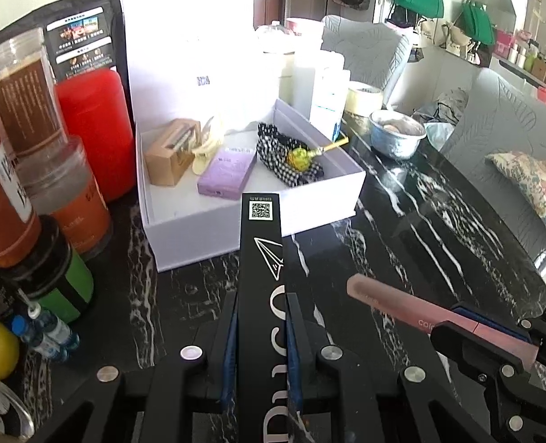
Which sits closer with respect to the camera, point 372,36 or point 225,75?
point 225,75

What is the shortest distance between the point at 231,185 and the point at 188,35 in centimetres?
29.4

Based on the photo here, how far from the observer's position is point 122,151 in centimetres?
27.5

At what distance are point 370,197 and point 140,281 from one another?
0.925ft

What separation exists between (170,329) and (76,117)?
0.22 metres

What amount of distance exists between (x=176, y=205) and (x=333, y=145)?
193mm

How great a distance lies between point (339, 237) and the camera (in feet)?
0.93

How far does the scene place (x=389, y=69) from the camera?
1.926 ft

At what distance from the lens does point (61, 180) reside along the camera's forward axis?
17.9 centimetres

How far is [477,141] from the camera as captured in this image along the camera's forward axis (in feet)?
1.64

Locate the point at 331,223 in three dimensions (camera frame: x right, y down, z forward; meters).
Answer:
(0.064, 0.002, 0.298)

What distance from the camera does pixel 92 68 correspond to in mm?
276

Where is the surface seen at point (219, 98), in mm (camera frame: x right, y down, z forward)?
(-78, -184, 374)

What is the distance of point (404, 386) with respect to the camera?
6.2cm

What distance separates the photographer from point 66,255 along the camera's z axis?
0.567ft

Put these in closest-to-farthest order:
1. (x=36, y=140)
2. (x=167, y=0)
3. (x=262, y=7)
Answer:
(x=36, y=140)
(x=167, y=0)
(x=262, y=7)

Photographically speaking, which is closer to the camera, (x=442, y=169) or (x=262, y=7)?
(x=442, y=169)

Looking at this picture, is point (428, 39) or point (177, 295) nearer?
point (177, 295)

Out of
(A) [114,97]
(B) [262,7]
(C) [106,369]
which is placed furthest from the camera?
(B) [262,7]

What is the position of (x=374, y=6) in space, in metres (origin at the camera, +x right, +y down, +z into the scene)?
(0.752, -1.544, 1.421)

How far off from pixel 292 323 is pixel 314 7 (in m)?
3.47

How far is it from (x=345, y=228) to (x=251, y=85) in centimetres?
26.5

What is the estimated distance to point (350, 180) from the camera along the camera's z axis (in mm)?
269
